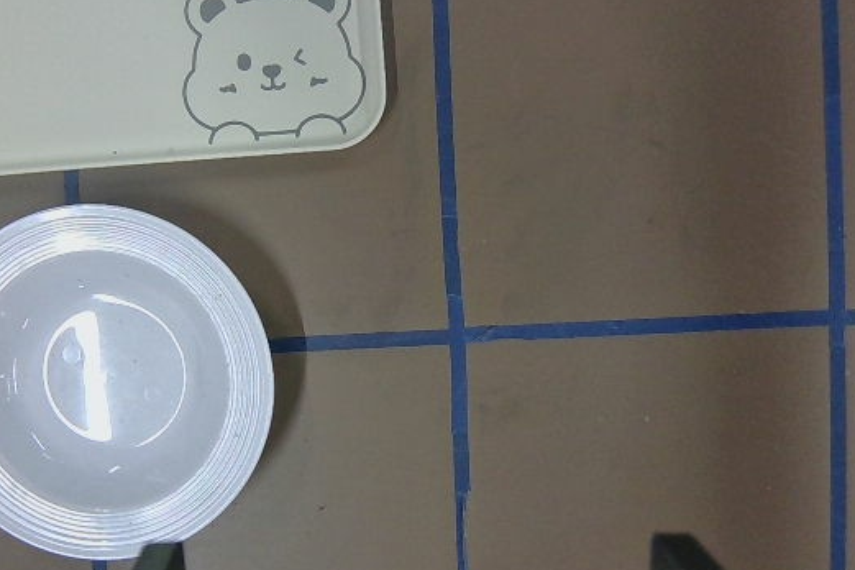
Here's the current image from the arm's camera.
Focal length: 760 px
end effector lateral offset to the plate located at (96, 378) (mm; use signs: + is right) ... -184
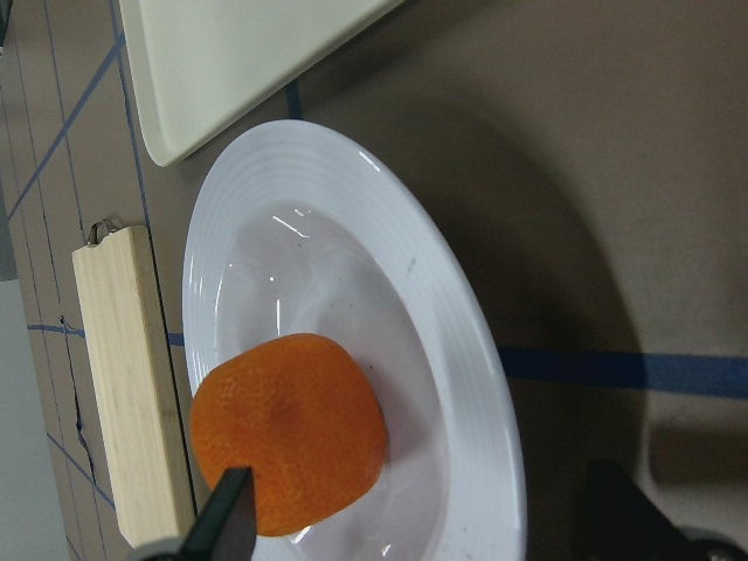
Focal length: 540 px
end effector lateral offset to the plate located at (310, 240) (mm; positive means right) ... -39
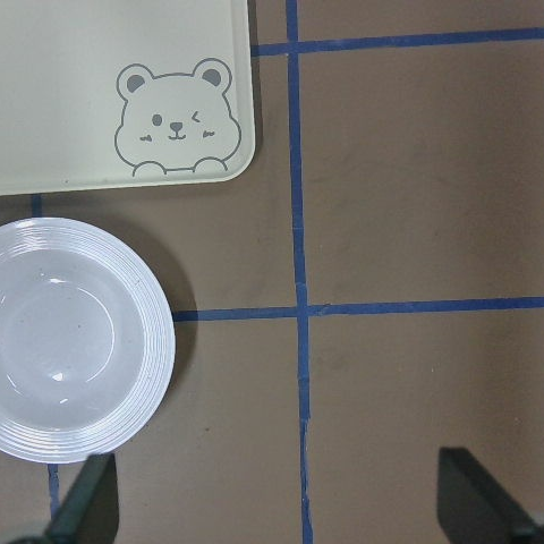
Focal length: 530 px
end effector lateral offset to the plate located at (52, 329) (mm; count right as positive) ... -186
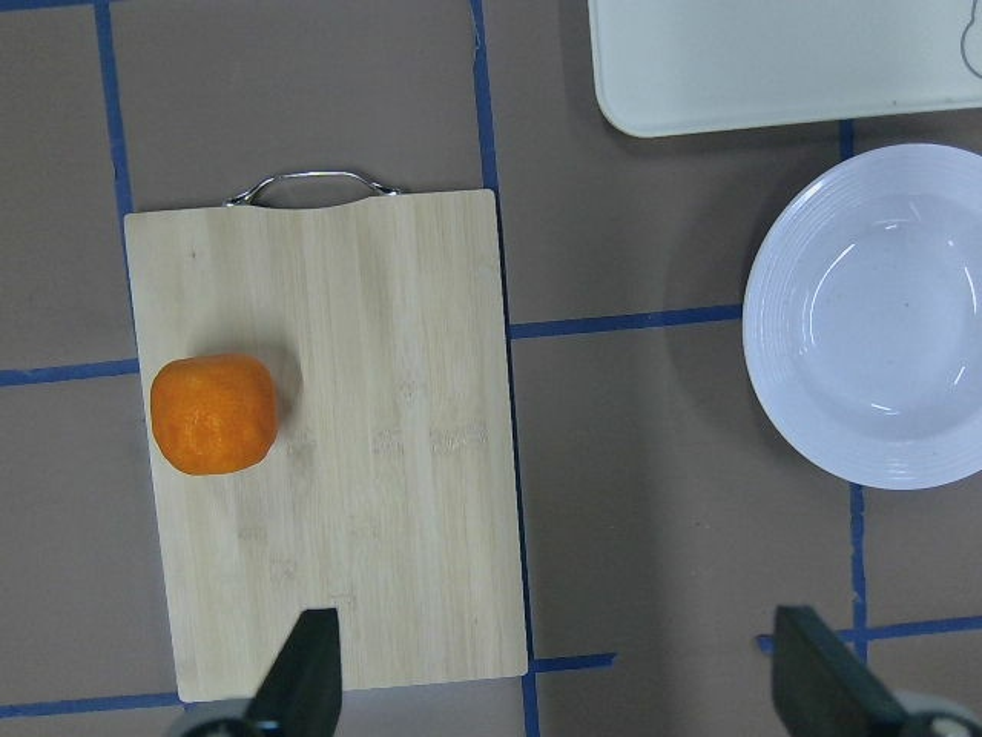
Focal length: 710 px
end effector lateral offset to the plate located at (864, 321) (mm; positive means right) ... 237
